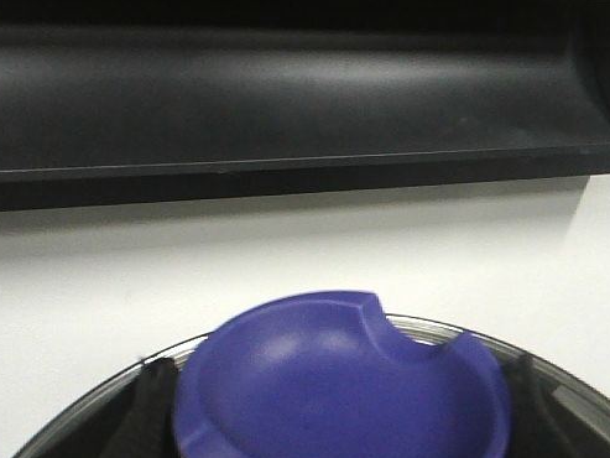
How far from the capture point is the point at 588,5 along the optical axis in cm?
43.2

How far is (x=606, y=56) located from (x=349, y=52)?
18.9cm

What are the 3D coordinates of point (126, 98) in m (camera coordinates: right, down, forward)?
(-0.101, -0.074, 0.354)

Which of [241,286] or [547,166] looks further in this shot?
[241,286]

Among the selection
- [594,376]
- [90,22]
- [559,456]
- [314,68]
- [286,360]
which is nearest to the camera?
[559,456]

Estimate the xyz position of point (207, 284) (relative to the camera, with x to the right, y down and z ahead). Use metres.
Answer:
(-0.069, 0.039, 0.437)

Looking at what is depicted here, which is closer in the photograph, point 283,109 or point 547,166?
point 283,109

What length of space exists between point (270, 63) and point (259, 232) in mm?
120

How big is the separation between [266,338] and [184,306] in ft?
1.08

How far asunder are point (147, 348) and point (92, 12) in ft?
0.73

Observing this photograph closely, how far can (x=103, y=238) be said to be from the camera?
0.41 metres

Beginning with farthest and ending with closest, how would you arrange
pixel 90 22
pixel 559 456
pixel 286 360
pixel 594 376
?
pixel 594 376
pixel 90 22
pixel 286 360
pixel 559 456

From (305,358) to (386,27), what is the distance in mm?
336

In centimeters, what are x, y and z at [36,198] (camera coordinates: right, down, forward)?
(-14.1, -1.6, 33.1)

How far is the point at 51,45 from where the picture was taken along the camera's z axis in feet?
1.15

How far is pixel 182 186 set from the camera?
1.136ft

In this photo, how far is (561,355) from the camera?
20.81 inches

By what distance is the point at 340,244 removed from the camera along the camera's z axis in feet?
1.49

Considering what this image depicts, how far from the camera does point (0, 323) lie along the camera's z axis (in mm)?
409

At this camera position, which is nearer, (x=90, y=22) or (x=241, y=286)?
(x=90, y=22)

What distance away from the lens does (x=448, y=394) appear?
0.10 meters

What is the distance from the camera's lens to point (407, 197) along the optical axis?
0.46 meters

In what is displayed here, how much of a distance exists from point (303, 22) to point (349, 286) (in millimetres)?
195
